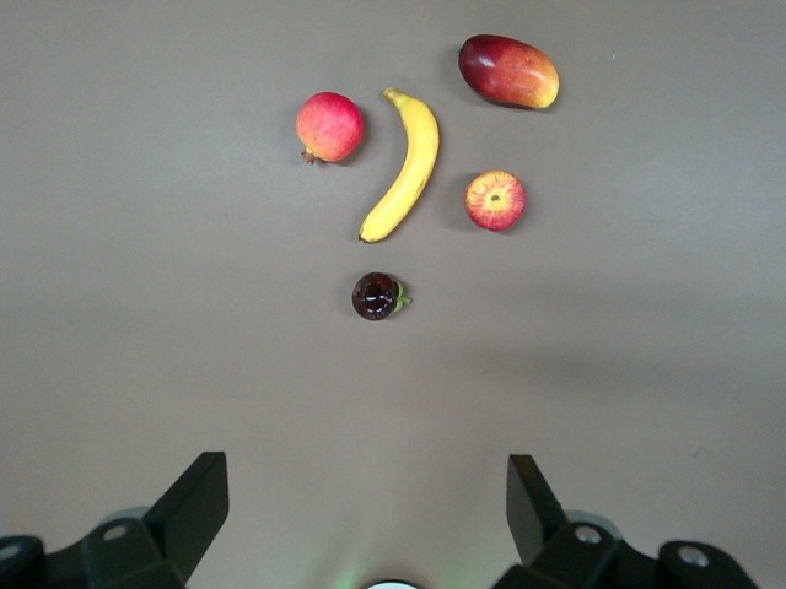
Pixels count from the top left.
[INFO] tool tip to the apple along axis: 396 mm
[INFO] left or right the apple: Right
